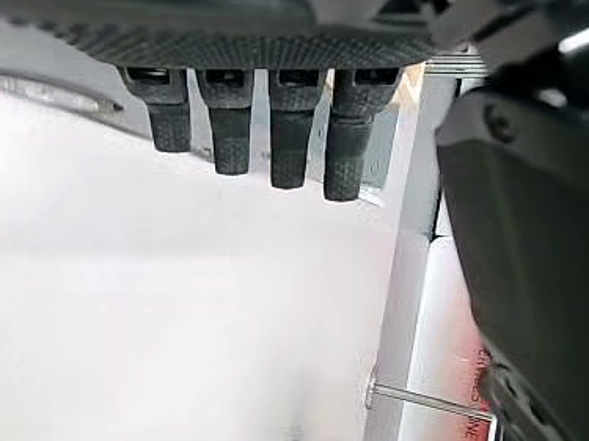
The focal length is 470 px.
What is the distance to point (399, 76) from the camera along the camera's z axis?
0.367 ft

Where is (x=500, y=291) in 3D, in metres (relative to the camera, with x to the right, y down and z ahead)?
(0.034, 0.011, 0.082)

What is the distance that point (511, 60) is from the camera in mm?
64

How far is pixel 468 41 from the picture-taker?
0.217 feet

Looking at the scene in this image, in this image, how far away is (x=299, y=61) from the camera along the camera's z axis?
0.079 m

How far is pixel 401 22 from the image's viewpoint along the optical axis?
0.212 feet

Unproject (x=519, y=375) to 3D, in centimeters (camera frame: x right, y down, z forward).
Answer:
(3.9, 2.7, 8.7)

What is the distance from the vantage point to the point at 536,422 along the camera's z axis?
89 mm

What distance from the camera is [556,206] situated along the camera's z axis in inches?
2.61

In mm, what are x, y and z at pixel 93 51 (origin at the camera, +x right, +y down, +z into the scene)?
(-33, -28, 76)

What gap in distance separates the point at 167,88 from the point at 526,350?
0.334 ft

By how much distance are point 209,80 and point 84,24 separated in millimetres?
58

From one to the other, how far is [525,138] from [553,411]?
0.048 meters

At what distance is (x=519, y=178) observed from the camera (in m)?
0.069

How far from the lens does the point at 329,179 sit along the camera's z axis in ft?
0.536
